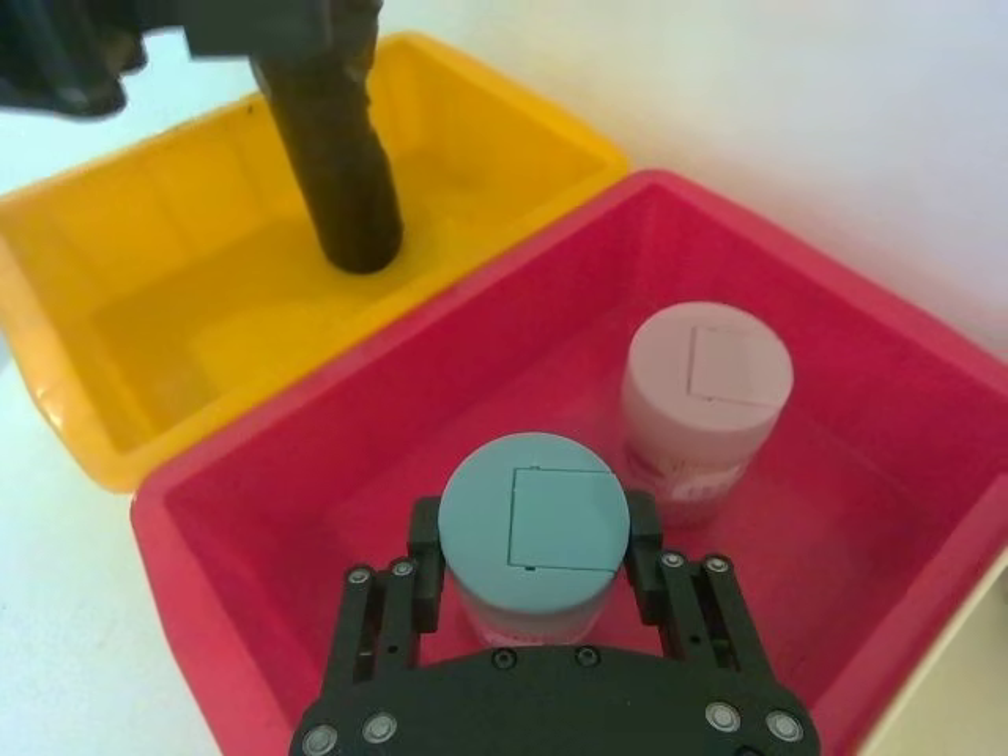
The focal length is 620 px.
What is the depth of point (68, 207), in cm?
28.5
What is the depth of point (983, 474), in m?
0.216
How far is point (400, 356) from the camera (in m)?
0.225
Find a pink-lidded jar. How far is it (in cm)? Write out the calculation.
Position in the image: (709, 378)
Edges: (627, 366), (757, 451)
Apparent size = √((757 - 627)² + (451 - 366)²) = 155 px
Real size ≈ 4.8 cm
Distance = focal length · real size / apparent size = 620 · 4.8 / 155 = 19.2 cm
